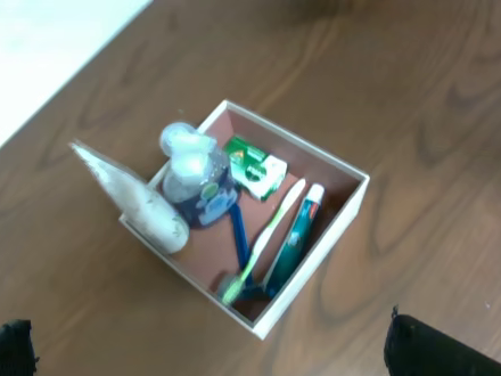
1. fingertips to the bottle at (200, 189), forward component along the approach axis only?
29.4 cm
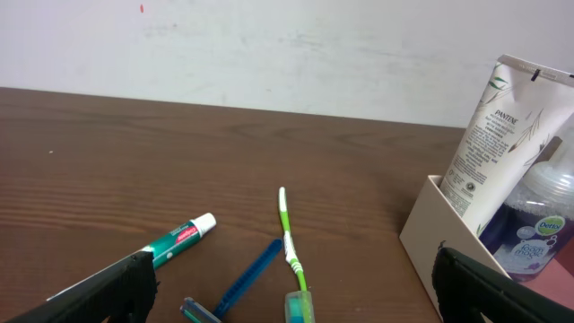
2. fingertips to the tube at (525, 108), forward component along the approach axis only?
14.2 cm
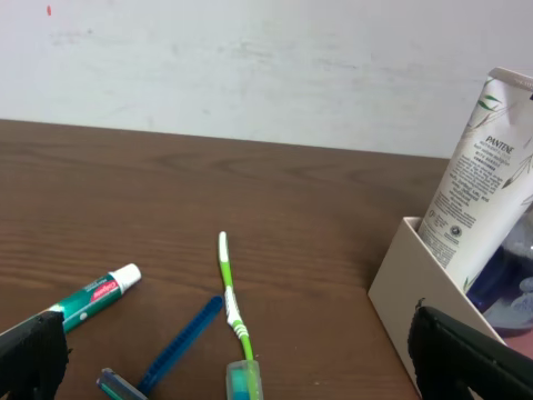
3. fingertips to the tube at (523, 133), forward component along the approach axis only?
14.1 cm
